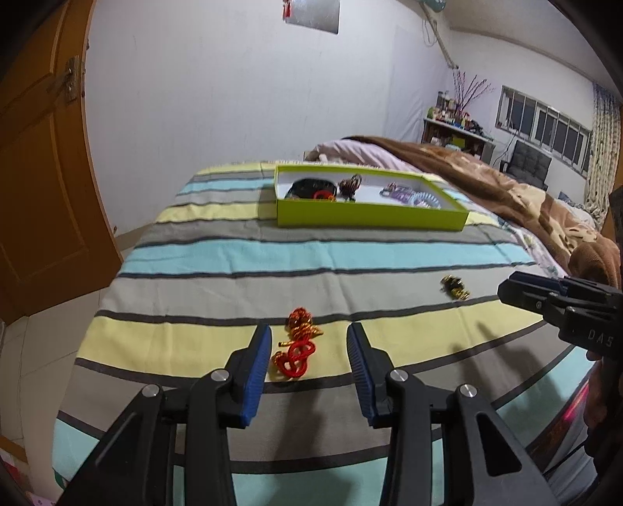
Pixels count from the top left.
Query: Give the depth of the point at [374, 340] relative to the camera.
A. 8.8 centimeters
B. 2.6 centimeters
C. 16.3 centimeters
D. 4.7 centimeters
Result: C.
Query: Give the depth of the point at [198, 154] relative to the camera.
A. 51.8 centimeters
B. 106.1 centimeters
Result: B.
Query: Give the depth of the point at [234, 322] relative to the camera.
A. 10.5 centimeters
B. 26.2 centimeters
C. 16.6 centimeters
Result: C.
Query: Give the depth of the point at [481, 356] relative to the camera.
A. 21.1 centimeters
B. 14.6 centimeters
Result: B.
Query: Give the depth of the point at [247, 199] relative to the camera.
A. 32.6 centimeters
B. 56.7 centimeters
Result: A.
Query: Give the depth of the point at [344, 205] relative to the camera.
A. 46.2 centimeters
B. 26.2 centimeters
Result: B.
